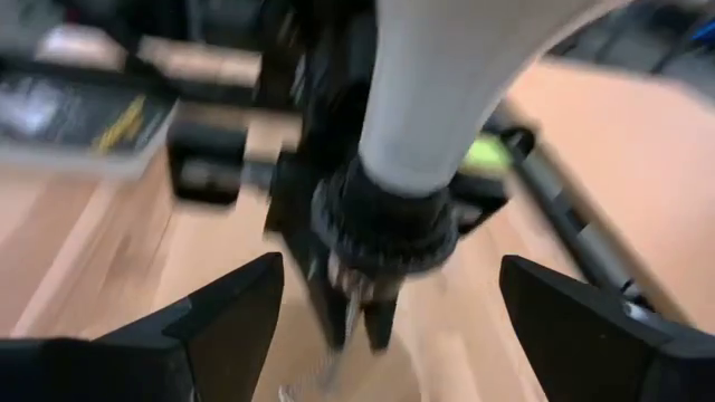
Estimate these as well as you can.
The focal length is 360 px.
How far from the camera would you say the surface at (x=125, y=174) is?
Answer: Around 38.1 cm.
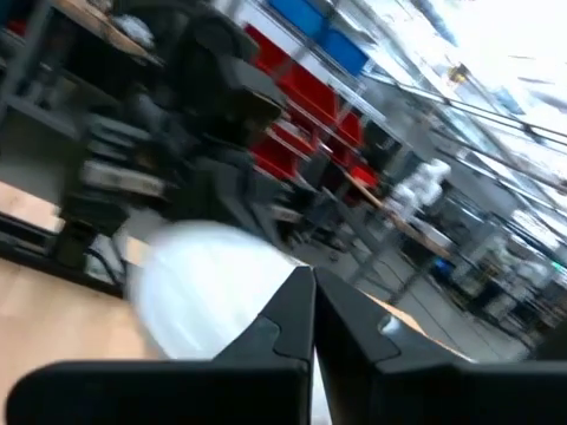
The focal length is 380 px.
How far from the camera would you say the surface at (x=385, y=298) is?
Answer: Around 377.9 cm.
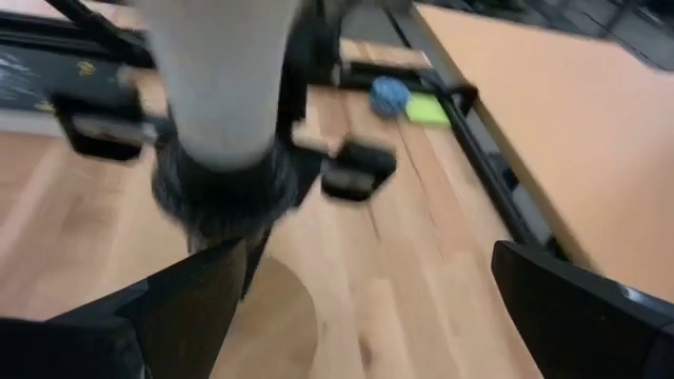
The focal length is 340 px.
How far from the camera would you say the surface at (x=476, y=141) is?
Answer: Around 52.1 cm.
